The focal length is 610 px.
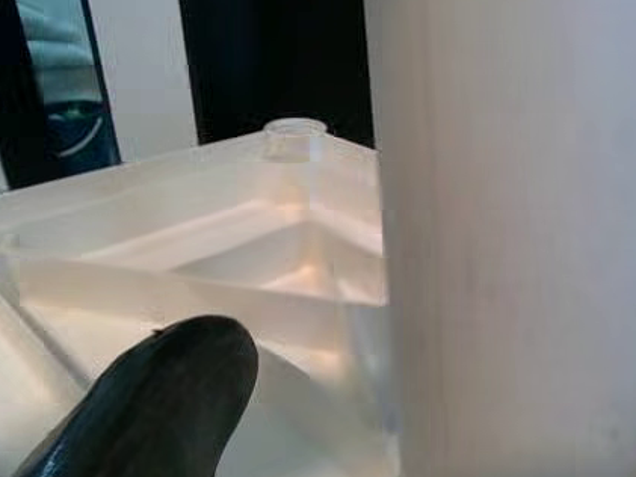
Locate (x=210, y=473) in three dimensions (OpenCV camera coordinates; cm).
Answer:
(-1.4, 3.1, 8.1)

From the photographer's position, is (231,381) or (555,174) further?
(231,381)

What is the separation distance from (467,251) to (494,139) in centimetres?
1.2

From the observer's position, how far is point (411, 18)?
0.063 m

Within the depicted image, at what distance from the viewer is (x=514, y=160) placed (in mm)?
59

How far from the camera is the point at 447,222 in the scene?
0.212ft

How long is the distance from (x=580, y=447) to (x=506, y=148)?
3.4 cm

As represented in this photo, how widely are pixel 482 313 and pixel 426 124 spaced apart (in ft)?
0.069

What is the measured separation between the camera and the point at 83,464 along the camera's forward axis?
0.063m

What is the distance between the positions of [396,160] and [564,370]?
3.0 centimetres

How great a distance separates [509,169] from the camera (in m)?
0.060

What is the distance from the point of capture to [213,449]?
82 mm

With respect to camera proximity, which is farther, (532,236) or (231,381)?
(231,381)

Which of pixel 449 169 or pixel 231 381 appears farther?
pixel 231 381

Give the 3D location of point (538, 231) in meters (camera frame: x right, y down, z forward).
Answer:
(0.022, -0.001, 0.060)

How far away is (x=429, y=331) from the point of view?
7.0 centimetres

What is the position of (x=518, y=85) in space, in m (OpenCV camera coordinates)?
(0.019, -0.015, 0.058)

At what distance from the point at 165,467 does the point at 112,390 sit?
0.011 m

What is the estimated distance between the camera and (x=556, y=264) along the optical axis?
0.197 feet

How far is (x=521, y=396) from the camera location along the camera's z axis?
0.064m
